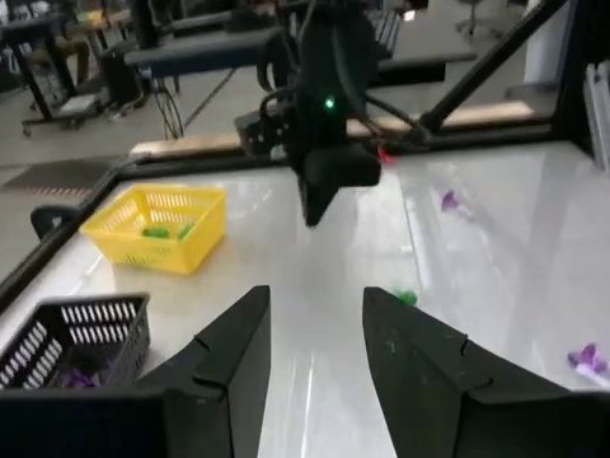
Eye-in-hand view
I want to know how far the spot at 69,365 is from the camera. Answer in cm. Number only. 36.6
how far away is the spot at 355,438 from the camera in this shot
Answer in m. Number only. 0.289
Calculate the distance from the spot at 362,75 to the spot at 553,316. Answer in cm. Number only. 25.6
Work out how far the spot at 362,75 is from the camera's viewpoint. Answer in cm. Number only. 32.0
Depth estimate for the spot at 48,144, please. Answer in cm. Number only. 365.5
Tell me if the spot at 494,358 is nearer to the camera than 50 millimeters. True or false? False
